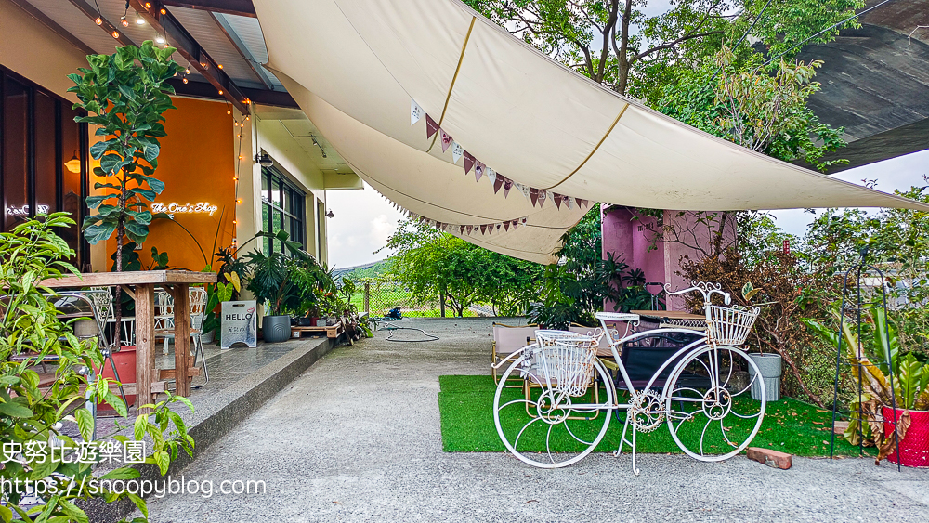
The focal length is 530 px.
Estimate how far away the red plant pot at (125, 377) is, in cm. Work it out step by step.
Edges: (121, 346), (114, 415)
Actual span ≈ 37.2 cm
Span in the image = √((121 − 114)² + (415 − 346)²) = 69 px
Distance = focal length × actual span / span in the image = 530 × 37.2 / 69 = 285.7 cm
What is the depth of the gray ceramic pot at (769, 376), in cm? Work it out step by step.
Edges: (767, 353), (767, 401)
Actual span ≈ 36.2 cm
Span in the image = 401 − 353 = 48 px
Distance = focal length × actual span / span in the image = 530 × 36.2 / 48 = 399.7 cm
